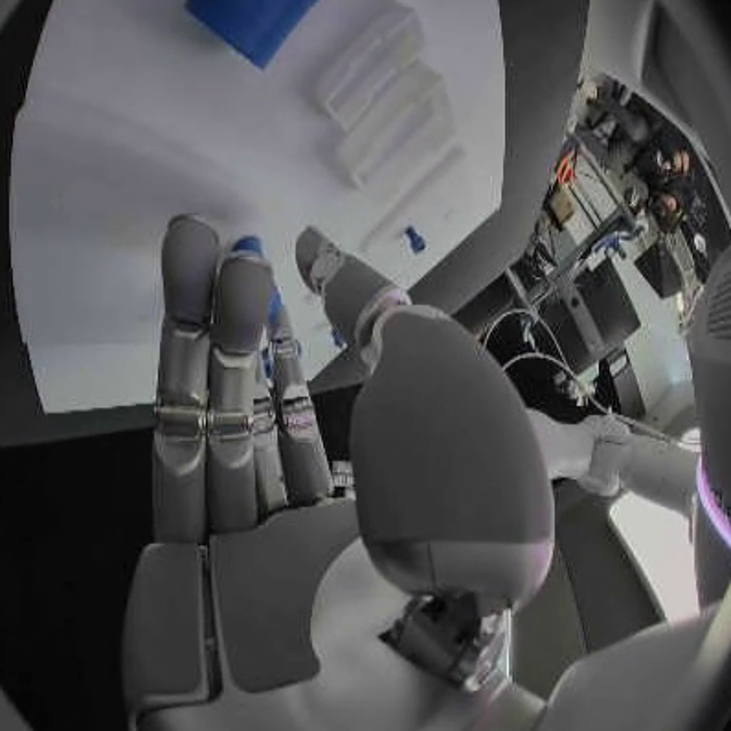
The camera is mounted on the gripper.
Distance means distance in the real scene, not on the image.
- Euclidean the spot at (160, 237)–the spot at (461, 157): 22.2 cm
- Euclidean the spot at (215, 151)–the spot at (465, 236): 30.2 cm
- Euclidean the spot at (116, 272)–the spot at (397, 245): 22.6 cm
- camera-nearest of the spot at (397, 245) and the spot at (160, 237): The spot at (160, 237)
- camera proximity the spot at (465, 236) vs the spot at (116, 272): The spot at (116, 272)
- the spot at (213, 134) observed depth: 7.6 cm
